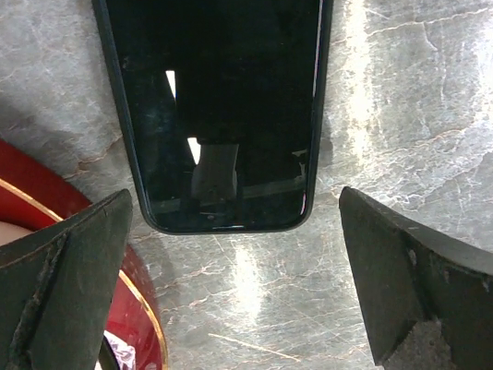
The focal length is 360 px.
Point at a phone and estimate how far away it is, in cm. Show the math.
Location: (212, 15)
Edge pixels: (111, 80), (324, 80)
Span in the image = 324 − 111 = 213 px
True span ≈ 7.5 cm
Distance = focal length × true span / span in the image = 360 × 7.5 / 213 = 12.7 cm
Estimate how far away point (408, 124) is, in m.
0.148
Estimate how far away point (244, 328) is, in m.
0.227
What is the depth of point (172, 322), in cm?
22.3
